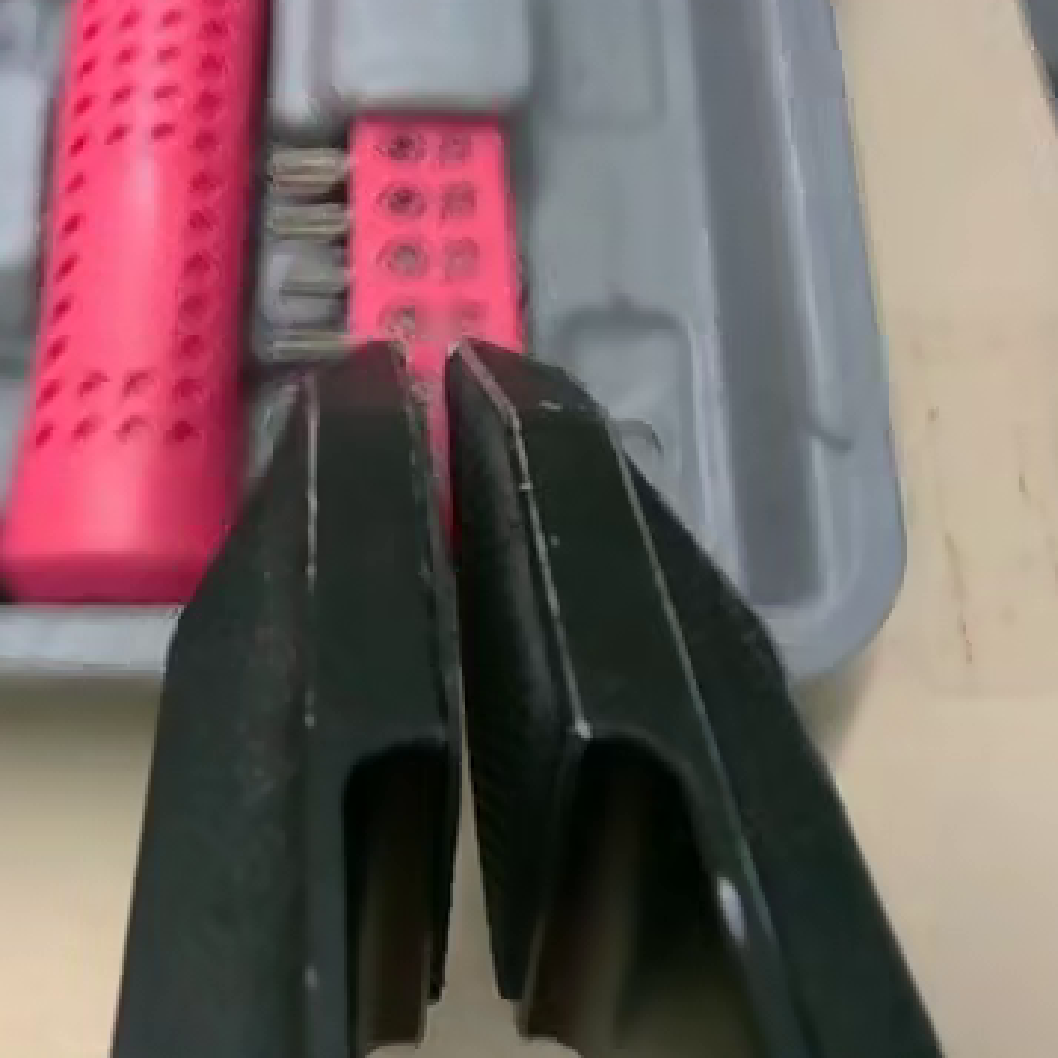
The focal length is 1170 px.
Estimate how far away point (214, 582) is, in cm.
6.9
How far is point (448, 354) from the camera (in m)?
0.108
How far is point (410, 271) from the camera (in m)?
0.116
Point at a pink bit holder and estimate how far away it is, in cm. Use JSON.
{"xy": [437, 235], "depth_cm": 11.7}
